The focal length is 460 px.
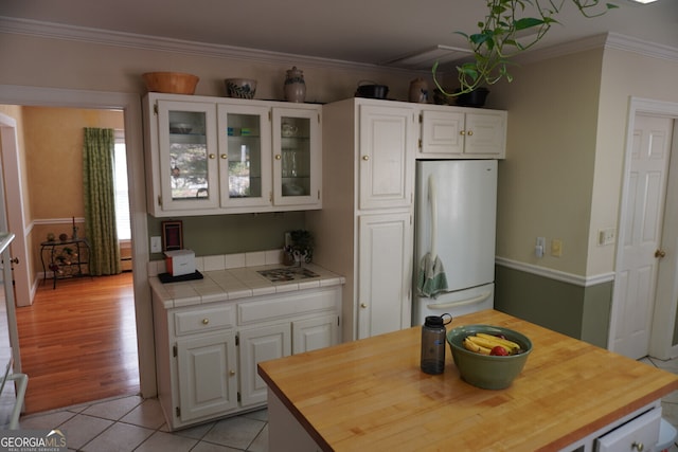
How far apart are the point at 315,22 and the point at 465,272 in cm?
200

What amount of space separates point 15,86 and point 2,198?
119 cm

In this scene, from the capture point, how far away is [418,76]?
3861 mm

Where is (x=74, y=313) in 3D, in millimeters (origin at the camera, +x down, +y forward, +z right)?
(968, 5102, -2910)

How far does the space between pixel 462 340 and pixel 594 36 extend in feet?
7.53

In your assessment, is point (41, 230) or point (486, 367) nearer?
point (486, 367)

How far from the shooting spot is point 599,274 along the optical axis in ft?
10.4

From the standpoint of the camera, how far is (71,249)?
6551 mm

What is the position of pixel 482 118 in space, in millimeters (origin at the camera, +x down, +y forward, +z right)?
(-796, 3416, 1058)

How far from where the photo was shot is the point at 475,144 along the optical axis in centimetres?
342

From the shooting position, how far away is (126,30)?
9.06 feet

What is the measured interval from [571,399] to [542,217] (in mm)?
2074

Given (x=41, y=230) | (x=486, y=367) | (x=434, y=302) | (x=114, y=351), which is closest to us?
(x=486, y=367)

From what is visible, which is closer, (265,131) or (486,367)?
(486,367)

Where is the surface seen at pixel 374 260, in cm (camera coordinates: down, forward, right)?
(23, 310, 24)

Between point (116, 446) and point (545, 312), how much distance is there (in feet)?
9.75

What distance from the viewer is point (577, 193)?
3.13m

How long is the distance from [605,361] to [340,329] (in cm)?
176

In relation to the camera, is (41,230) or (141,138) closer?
(141,138)

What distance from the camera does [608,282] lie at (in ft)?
10.6

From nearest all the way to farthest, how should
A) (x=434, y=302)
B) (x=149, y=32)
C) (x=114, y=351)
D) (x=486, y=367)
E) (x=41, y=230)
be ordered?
(x=486, y=367) < (x=149, y=32) < (x=434, y=302) < (x=114, y=351) < (x=41, y=230)

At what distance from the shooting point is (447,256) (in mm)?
3311

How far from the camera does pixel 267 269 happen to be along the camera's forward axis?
11.1 feet
